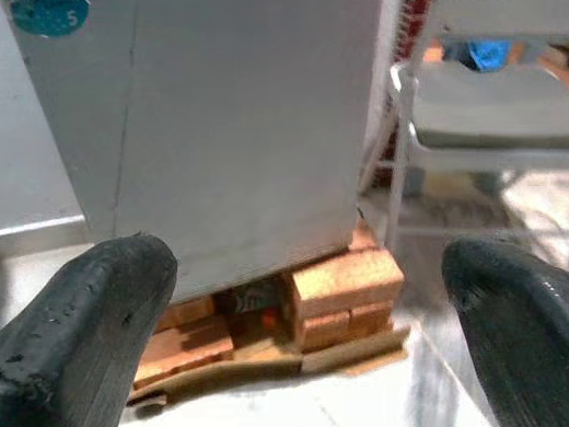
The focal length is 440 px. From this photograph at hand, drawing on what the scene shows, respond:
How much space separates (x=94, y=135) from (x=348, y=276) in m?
0.525

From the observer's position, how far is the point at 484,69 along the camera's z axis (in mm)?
1036

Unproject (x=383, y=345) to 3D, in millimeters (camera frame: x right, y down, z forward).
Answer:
(203, 272, 908)

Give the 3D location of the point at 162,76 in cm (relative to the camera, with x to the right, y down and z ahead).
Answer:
(-13.9, -15.6, 49.5)

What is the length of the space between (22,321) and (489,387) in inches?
3.26

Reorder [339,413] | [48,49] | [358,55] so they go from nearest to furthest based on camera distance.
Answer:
[48,49]
[358,55]
[339,413]

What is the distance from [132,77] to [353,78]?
303 millimetres

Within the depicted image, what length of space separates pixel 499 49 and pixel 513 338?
1.124m

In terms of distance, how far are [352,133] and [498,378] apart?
0.636m

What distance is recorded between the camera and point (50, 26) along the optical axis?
419 millimetres

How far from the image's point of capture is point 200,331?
88.4 cm

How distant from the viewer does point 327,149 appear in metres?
0.692

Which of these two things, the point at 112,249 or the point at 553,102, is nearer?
the point at 112,249

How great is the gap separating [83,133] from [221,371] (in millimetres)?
540

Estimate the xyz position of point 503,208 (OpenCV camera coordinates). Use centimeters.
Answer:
(64.1, -1.4, 130.5)

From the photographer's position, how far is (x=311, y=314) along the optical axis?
829 millimetres

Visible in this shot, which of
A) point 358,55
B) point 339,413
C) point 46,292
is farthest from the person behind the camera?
point 339,413

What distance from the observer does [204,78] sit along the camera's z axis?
51.8 cm

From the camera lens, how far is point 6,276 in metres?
1.073

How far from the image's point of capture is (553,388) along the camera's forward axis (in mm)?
67

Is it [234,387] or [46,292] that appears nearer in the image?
[46,292]

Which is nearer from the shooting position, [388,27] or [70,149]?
[70,149]

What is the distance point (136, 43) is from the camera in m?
0.461
